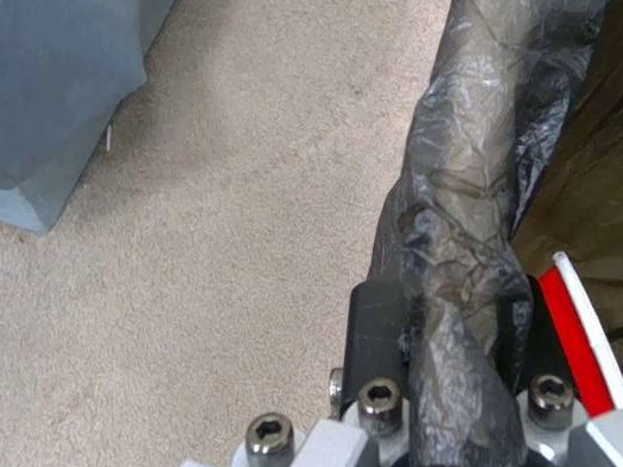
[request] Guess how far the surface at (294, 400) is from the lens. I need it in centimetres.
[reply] 50.5 centimetres.
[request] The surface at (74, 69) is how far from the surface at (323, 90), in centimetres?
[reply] 27.3 centimetres.
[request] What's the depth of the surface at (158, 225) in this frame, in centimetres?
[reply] 59.2 centimetres.
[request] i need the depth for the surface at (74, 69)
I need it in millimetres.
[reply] 441 millimetres.
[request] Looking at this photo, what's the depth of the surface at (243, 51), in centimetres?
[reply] 67.3 centimetres.
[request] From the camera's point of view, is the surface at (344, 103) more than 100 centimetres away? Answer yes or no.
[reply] No.
